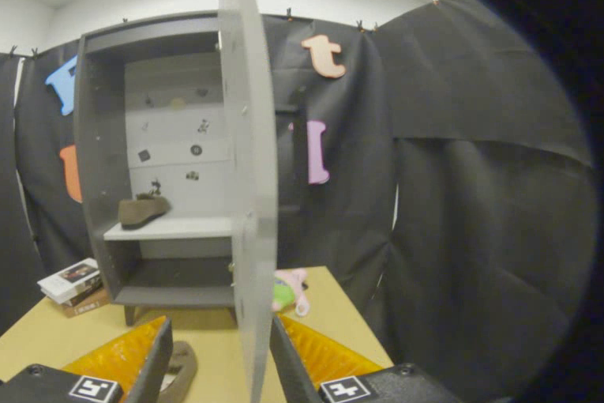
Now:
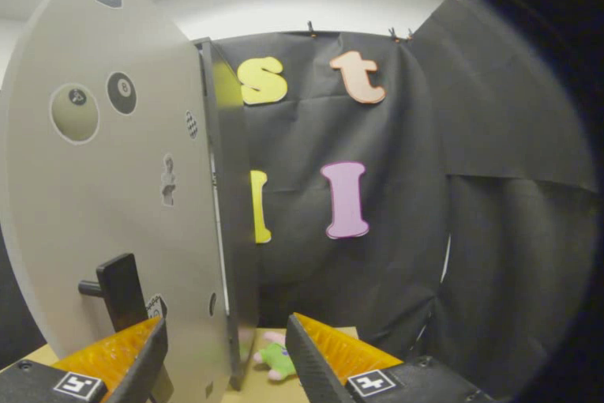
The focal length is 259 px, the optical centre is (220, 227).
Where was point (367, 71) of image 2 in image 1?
[332, 52]
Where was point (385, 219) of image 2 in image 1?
[342, 171]
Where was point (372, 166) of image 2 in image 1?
[331, 126]
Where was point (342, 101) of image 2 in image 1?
[308, 73]
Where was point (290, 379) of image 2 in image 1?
[287, 310]
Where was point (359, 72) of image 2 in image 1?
[325, 52]
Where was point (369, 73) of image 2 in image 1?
[334, 54]
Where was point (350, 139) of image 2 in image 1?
[314, 104]
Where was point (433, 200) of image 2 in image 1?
[383, 158]
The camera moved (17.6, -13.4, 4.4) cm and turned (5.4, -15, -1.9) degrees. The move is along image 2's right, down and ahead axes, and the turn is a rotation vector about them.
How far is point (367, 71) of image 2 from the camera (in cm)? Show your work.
Match in image 1: (332, 52)
Lens distortion: too large to triangulate
Depth ≈ 69.7 cm
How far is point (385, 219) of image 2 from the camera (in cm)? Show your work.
Match in image 1: (342, 171)
Lens distortion: too large to triangulate
Depth ≈ 82.3 cm
